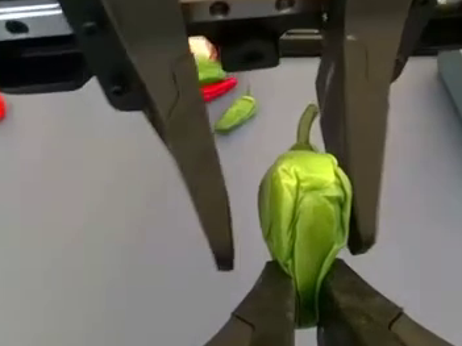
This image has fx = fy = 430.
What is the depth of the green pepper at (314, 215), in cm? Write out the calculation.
Physical size ≈ 2.2 cm
Opposite edges: (259, 215), (350, 215)
Apparent size = 350 - 259 = 91 px
Distance from the camera = focal length * physical size / apparent size = 430 * 2.2 / 91 = 10.4 cm
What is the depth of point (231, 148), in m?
0.341
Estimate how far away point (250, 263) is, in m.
0.267
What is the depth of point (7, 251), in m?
0.266
